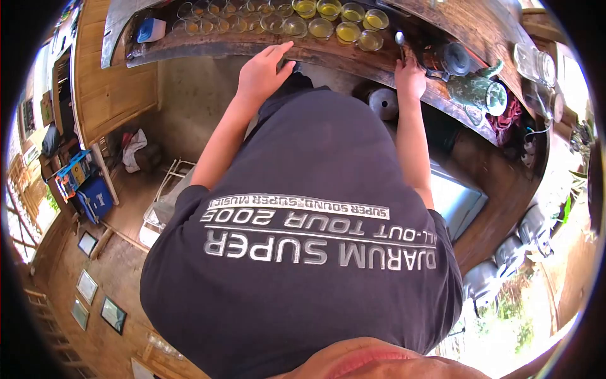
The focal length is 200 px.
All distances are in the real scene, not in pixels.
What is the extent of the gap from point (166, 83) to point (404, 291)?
2.086 metres

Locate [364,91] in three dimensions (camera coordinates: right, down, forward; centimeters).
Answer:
(60.4, -99.7, 180.4)

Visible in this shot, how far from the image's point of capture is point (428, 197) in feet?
1.270

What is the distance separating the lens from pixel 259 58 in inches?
13.06

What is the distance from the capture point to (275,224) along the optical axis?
0.182 meters

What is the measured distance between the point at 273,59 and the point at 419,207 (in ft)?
1.240

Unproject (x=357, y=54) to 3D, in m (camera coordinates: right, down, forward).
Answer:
(0.151, -0.390, 0.464)

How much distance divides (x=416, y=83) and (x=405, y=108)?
8.2 centimetres

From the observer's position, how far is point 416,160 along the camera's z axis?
0.404 meters

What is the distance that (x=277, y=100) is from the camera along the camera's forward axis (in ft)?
1.645

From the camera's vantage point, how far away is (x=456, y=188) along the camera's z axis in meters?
0.729

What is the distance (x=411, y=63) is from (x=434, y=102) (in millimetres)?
199

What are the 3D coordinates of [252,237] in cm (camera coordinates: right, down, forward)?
(-5.0, 4.6, 17.3)

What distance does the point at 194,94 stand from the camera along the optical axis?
1384 millimetres

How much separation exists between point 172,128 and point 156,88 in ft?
1.587

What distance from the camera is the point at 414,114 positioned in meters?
0.418

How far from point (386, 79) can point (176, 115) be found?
189.6 cm

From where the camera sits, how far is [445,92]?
47.6 cm
